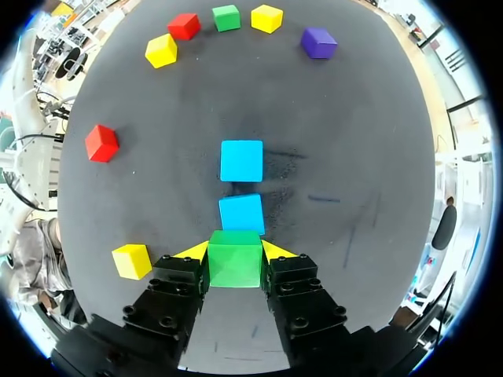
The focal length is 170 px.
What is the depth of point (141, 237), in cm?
15.2
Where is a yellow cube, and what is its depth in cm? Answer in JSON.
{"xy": [131, 259], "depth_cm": 12.2}
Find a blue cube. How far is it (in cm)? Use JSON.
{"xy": [241, 159], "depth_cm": 11.7}
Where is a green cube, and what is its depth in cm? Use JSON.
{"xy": [234, 250], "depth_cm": 8.4}
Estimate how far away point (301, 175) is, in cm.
14.4
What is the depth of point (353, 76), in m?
0.140
